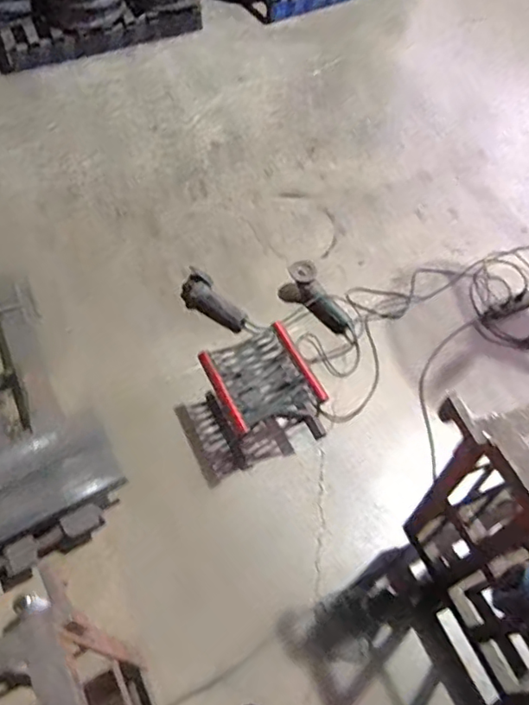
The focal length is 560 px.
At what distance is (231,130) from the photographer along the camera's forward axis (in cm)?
251.0

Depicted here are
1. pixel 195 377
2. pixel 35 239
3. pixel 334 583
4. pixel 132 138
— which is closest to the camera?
pixel 334 583

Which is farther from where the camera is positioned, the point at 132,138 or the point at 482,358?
the point at 132,138

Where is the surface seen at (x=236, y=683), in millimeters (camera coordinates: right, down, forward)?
(-69, 806, 1289)

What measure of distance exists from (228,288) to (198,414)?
0.482m

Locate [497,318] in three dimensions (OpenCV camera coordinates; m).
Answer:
(0.743, -0.106, 1.792)

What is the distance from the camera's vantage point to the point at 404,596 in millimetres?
1365

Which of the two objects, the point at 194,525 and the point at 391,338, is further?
the point at 391,338

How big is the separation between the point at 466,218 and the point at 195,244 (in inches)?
39.28

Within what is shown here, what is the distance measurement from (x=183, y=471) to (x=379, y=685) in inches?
29.62

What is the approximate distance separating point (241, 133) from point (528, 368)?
1550 mm

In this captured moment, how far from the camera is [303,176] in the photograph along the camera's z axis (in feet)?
7.664

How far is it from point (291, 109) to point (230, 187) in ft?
1.495

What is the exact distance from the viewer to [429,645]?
1.284 metres

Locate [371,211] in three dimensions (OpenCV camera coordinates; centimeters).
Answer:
(40.5, -53.2, 216.2)

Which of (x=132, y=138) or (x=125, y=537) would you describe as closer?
(x=125, y=537)

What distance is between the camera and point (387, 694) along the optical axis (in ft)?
4.064

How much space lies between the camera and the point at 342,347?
182.6 cm

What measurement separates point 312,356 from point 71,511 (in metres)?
0.869

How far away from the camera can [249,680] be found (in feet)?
4.235

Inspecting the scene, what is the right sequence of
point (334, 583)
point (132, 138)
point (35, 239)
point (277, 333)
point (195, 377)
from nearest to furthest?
1. point (334, 583)
2. point (277, 333)
3. point (195, 377)
4. point (35, 239)
5. point (132, 138)

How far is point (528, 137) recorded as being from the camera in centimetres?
218.2

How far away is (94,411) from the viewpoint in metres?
1.671
